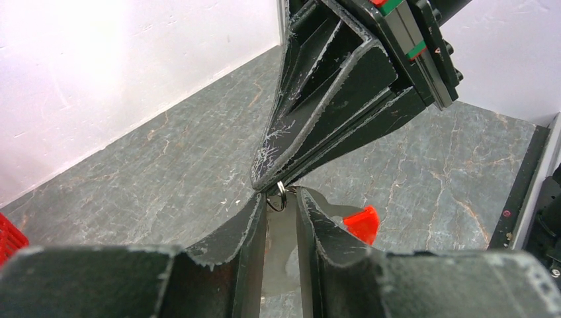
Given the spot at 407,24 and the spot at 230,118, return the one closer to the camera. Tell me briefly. Closer: the spot at 407,24
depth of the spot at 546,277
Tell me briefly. 31 mm.
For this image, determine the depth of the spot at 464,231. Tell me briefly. Maybe 424 mm.
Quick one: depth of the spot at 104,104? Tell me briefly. Depth: 602 mm.
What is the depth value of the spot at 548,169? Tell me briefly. It's roughly 487 mm from the lens.
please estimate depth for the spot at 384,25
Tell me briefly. Roughly 91 mm from the viewpoint.
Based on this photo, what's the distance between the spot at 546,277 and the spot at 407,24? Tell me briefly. Roughly 85 mm in a straight line.
